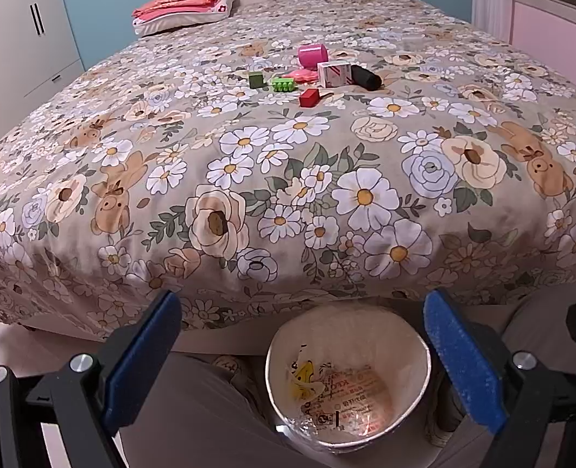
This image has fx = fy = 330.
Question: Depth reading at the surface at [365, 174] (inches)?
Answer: Roughly 14.9 inches.

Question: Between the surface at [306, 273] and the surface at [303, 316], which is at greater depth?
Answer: The surface at [303, 316].

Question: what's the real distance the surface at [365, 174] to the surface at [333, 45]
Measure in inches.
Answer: Roughly 24.2 inches.

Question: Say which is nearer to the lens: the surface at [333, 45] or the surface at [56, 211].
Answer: The surface at [56, 211].

